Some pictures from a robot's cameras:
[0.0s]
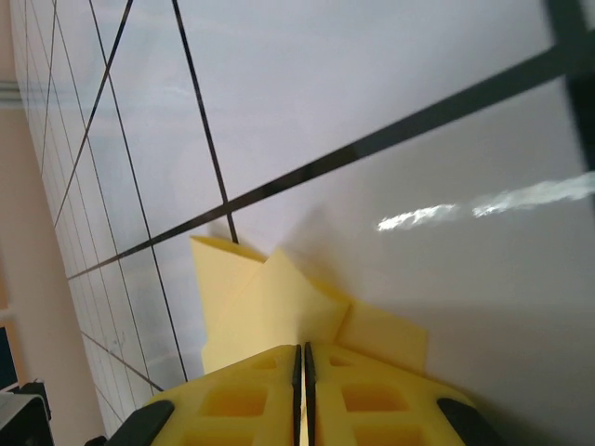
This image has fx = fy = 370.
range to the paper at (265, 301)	111 millimetres.
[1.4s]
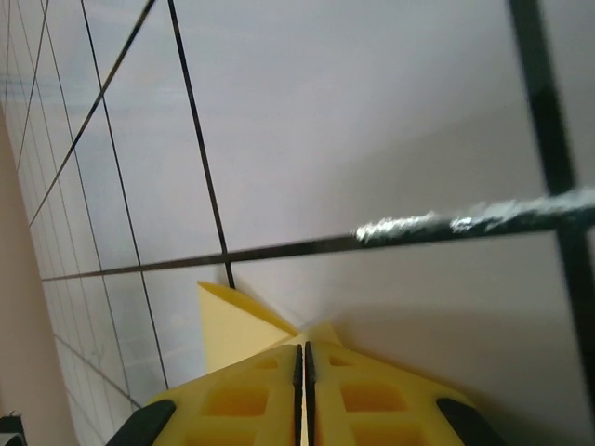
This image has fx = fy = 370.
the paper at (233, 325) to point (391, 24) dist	99 millimetres.
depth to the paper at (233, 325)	124 millimetres.
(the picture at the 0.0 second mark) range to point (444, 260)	65 millimetres.
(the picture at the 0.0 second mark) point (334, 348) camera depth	84 millimetres.
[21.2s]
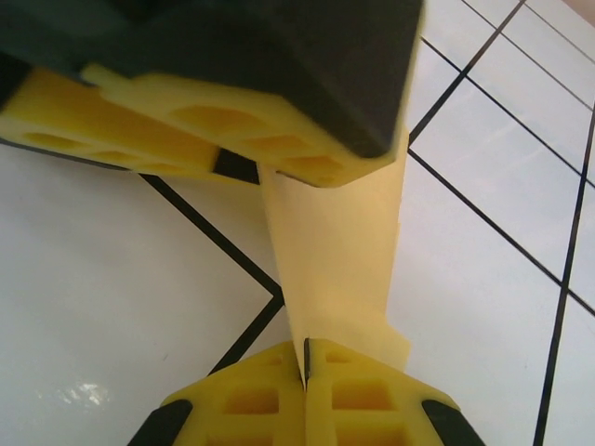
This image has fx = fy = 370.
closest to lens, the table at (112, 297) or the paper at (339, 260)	The table.
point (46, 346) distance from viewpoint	85 millimetres.
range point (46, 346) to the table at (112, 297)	17 millimetres.
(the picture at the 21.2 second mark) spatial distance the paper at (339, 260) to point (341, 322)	21 millimetres.
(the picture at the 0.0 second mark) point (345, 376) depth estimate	71 millimetres.
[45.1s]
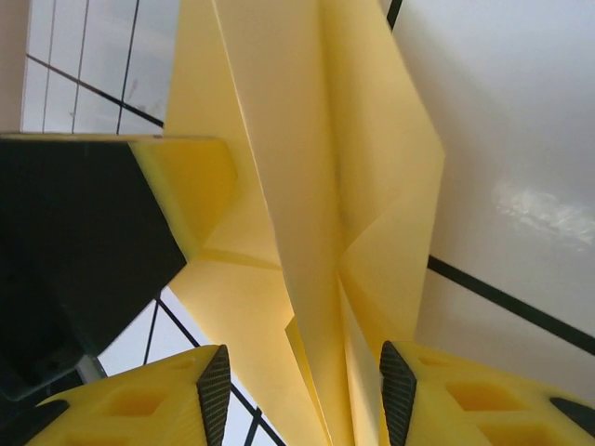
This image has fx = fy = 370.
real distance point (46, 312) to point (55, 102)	366 millimetres.
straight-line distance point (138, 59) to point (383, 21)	192 millimetres.
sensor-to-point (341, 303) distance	119 millimetres.
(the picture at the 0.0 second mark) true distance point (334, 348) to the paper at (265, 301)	33 millimetres.
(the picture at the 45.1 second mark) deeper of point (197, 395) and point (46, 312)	Point (46, 312).
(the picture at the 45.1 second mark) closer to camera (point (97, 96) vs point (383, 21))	Point (383, 21).
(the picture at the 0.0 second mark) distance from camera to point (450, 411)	59 millimetres.
